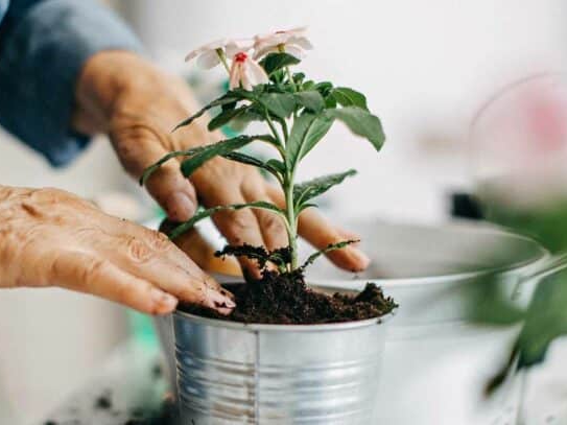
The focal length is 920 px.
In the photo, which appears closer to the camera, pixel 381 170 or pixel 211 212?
pixel 211 212

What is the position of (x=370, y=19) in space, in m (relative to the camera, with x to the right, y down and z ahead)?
(0.19, -0.42, 2.03)

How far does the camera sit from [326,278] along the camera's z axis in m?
0.94

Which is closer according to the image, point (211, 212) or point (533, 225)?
point (533, 225)

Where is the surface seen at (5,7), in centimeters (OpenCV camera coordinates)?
(-35, -26, 112)

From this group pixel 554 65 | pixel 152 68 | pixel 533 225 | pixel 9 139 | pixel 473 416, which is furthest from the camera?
pixel 9 139

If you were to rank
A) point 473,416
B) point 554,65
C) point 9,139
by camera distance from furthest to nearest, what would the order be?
point 9,139
point 554,65
point 473,416

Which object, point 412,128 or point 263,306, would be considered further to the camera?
point 412,128

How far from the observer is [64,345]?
2.69 metres

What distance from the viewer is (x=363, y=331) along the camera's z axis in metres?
0.66

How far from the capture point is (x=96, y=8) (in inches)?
50.5

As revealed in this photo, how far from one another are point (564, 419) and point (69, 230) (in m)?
0.56

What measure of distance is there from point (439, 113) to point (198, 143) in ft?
3.58

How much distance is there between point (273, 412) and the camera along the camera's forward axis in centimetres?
67

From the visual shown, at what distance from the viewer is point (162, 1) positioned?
244 cm

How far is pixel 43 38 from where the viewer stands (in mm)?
1226

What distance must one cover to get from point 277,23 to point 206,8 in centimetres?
47

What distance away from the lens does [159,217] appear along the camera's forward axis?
1.01 m

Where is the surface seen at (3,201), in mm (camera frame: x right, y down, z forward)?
(-230, -9, 741)

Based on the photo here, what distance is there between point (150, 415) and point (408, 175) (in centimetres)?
114

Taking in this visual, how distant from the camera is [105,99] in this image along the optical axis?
1139 millimetres

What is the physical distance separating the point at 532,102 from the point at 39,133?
74 centimetres

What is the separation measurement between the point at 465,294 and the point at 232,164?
1.18ft
